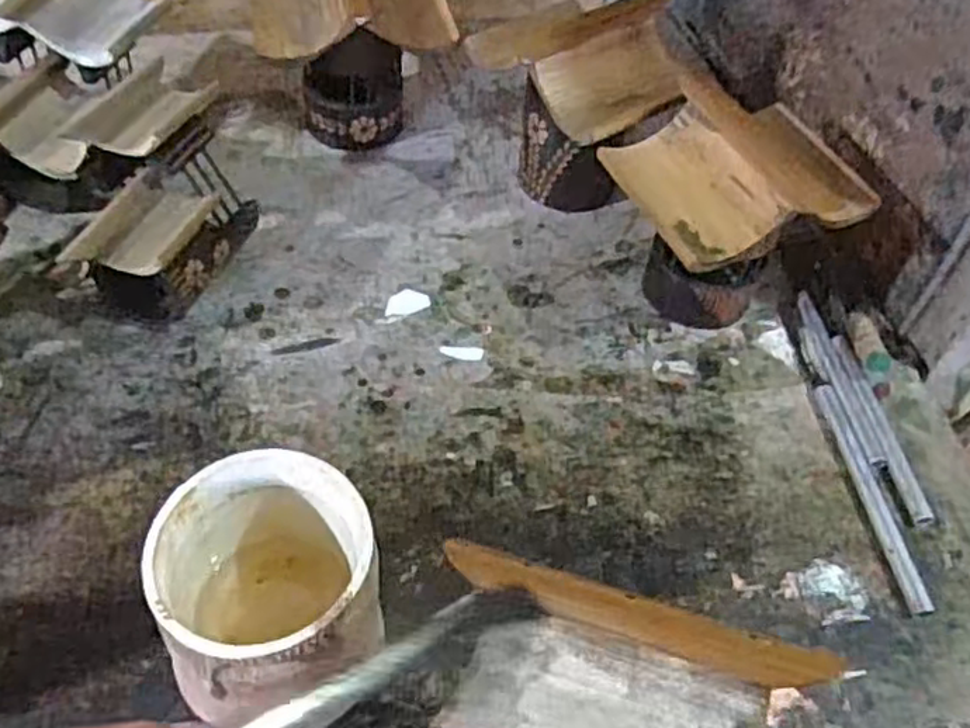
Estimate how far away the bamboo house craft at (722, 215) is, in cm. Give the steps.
Opposite edges: (645, 297), (816, 135)
True span ~ 16.1 cm
Apparent span = sqrt((816 - 645)**2 + (297 - 135)**2) = 236 px
Focal length ~ 880 px
Depth = focal length * true span / apparent span = 880 * 16.1 / 236 = 60.0 cm
